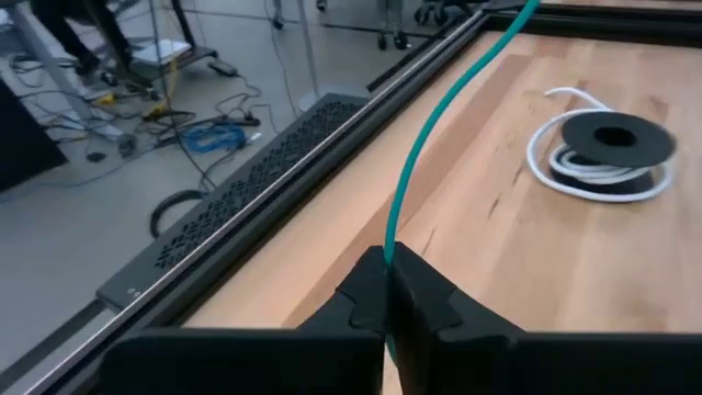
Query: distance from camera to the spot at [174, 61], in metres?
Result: Maybe 2.327 metres.
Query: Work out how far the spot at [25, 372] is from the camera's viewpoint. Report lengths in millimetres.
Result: Its depth is about 1028 millimetres.
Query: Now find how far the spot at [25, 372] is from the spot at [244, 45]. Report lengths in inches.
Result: I get 100.8 inches.
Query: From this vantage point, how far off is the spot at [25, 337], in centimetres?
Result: I'd say 110.9 centimetres.
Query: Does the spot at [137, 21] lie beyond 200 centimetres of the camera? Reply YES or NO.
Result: YES
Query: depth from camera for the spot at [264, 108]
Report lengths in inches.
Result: I'd say 79.9 inches.
